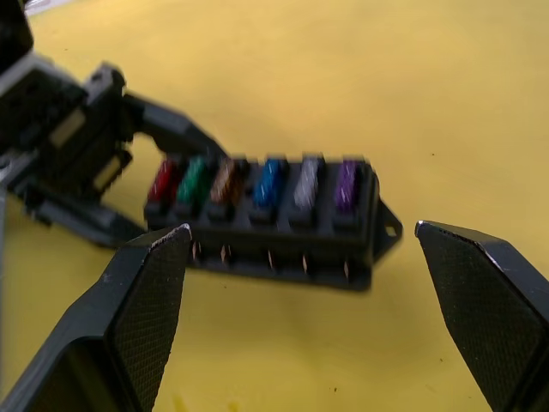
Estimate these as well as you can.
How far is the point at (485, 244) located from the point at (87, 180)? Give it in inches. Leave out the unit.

6.5

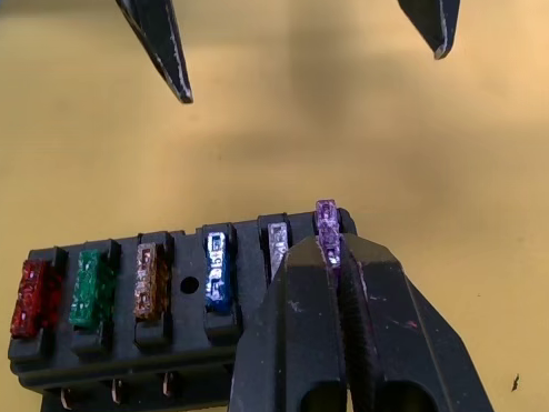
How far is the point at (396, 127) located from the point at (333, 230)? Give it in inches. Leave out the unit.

3.2

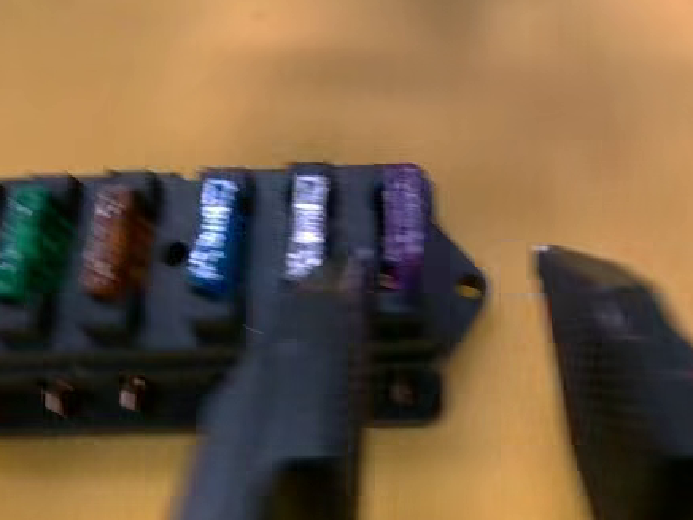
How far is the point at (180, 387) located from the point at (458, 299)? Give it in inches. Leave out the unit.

2.3

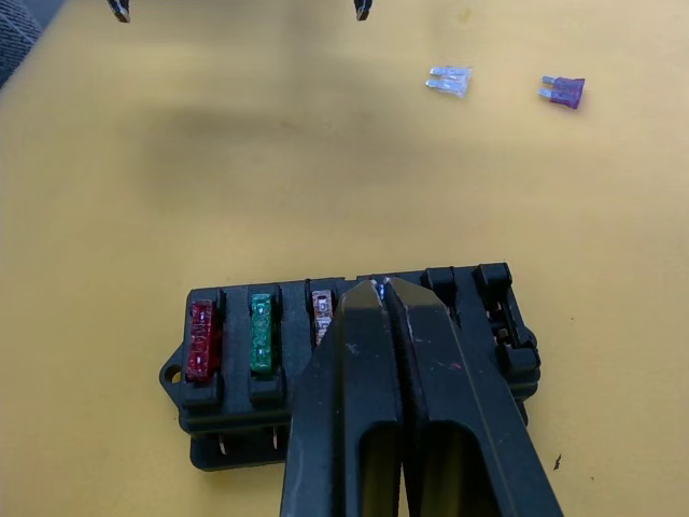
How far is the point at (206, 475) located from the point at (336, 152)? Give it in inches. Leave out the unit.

4.8

